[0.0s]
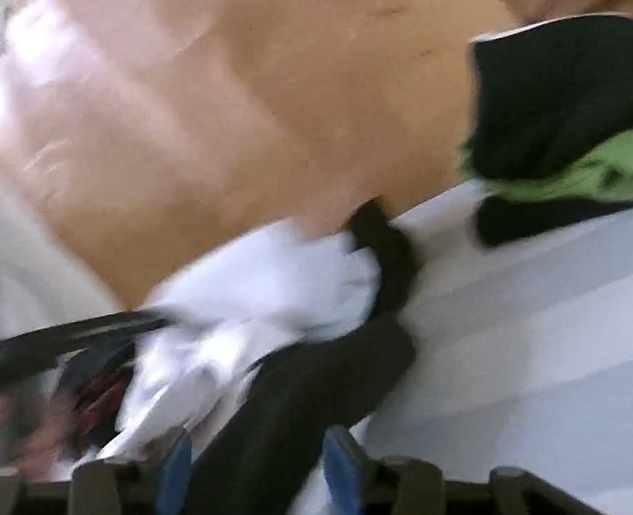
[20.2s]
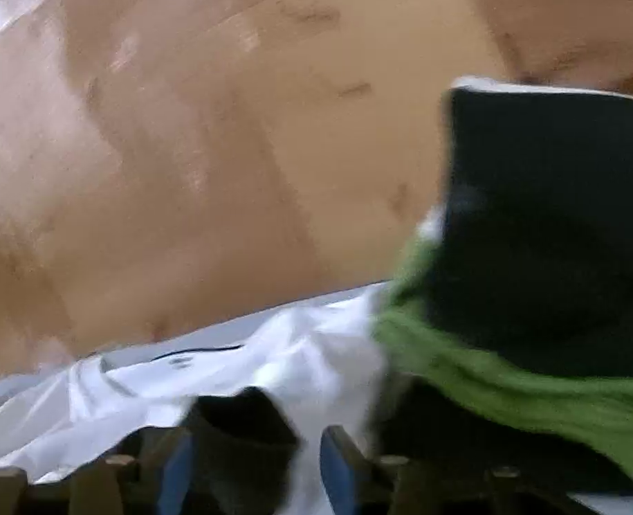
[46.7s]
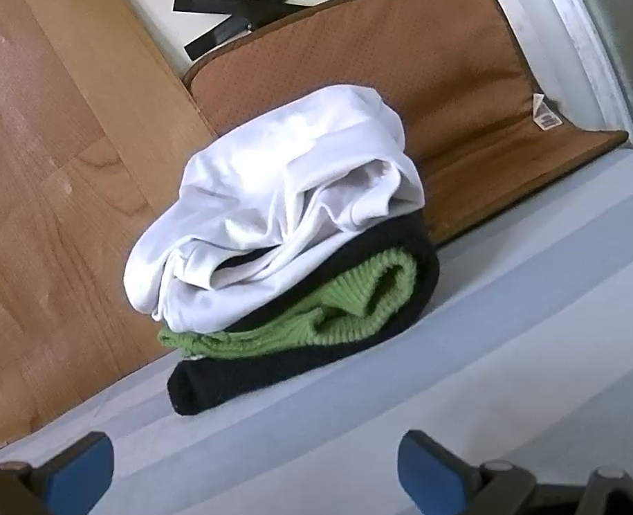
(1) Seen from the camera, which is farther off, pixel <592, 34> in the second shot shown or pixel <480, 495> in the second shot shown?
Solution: Pixel <592, 34> in the second shot shown.
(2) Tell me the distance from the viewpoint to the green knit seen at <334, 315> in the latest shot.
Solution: 9.3 in.
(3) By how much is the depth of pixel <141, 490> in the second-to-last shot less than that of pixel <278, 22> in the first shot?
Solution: 17.7 in.
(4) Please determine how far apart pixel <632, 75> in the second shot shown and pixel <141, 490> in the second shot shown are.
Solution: 14.3 in.
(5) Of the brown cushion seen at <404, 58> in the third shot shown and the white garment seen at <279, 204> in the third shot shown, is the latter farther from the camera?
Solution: No.
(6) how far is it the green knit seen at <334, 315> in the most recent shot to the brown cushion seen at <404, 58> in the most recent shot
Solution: 10.4 in.
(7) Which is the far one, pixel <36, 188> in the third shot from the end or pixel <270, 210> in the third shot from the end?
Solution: Pixel <36, 188> in the third shot from the end.
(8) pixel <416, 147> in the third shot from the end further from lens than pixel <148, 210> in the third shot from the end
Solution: No.
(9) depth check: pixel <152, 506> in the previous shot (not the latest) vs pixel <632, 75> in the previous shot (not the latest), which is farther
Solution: Pixel <632, 75> in the previous shot (not the latest).
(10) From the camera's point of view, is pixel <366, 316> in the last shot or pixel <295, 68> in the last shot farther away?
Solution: Pixel <295, 68> in the last shot.
